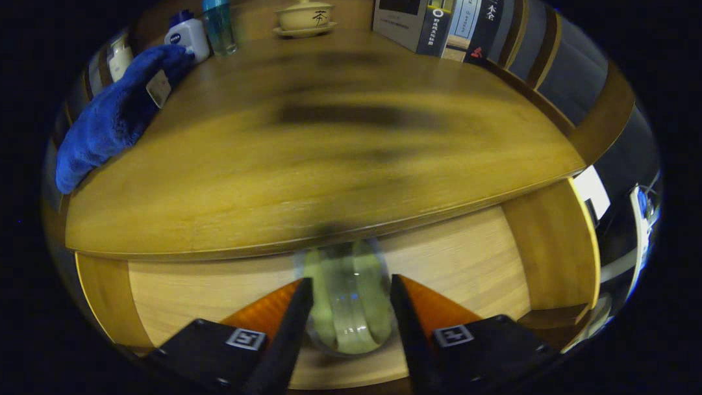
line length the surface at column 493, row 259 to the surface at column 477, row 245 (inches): 1
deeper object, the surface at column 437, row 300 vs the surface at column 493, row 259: surface at column 493, row 259
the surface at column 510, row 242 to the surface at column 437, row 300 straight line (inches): 5
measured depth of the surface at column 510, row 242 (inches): 6
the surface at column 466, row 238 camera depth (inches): 6
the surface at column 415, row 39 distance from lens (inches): 7
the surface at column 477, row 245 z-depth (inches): 6
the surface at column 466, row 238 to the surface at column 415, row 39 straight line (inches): 10
